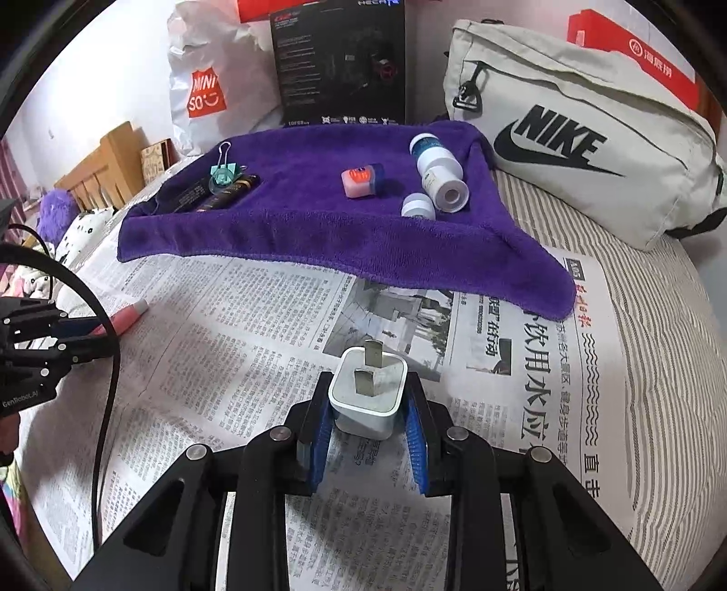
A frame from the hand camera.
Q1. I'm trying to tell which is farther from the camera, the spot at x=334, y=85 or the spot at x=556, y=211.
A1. The spot at x=334, y=85 is deeper.

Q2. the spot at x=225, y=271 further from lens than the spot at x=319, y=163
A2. No.

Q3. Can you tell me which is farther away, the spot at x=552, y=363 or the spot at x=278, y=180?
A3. Looks like the spot at x=278, y=180.

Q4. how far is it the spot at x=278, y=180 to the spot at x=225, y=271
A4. Just about 130 mm.

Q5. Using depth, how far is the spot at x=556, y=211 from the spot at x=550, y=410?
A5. My estimate is 210 mm.

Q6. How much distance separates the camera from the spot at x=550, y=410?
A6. Estimated at 109 mm.

